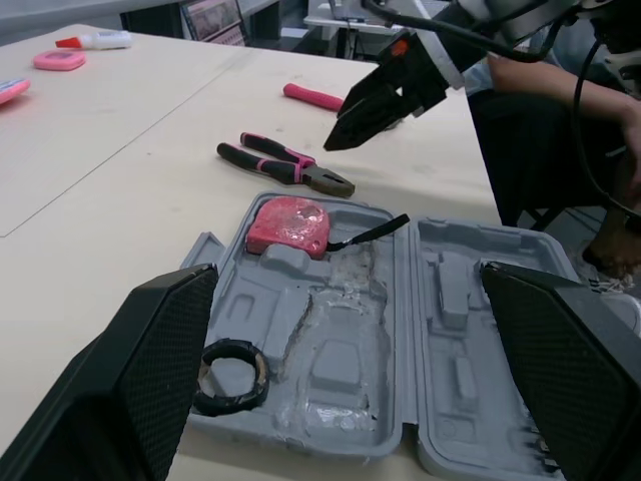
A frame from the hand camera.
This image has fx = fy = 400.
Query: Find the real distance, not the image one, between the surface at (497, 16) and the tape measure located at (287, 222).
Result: Around 20.8 centimeters
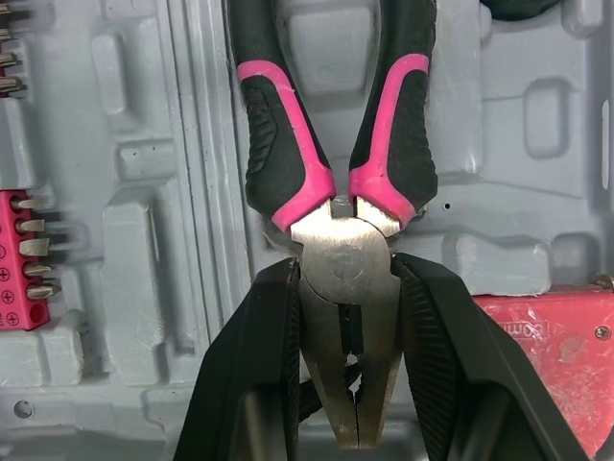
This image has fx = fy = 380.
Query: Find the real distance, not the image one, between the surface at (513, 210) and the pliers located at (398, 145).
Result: Around 5.0 centimeters
